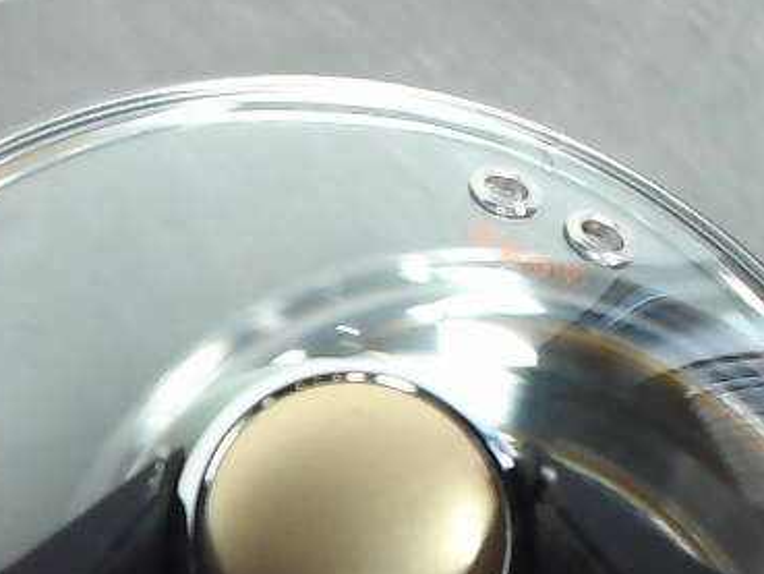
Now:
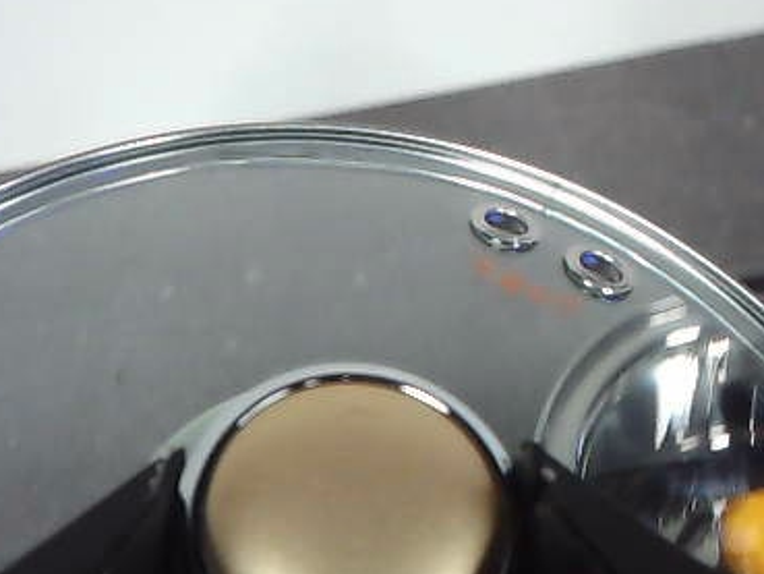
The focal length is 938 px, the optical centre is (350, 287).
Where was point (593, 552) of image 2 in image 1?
on the gripper
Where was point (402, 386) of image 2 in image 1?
moved
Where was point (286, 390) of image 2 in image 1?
moved
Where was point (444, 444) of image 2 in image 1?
moved
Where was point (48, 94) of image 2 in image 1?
out of view
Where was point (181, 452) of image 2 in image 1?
on the gripper
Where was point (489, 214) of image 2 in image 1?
moved
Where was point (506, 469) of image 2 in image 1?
on the gripper
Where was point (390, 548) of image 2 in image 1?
moved
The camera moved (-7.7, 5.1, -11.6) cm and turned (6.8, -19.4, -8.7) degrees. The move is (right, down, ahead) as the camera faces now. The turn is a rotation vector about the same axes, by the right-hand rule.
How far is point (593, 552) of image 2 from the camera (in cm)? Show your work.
Match in image 1: it moves with the camera, so can't triangulate
Depth by eye ≈ 9.8 cm
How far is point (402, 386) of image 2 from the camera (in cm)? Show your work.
Match in image 1: it moved, so can't triangulate
Depth by eye ≈ 12.1 cm
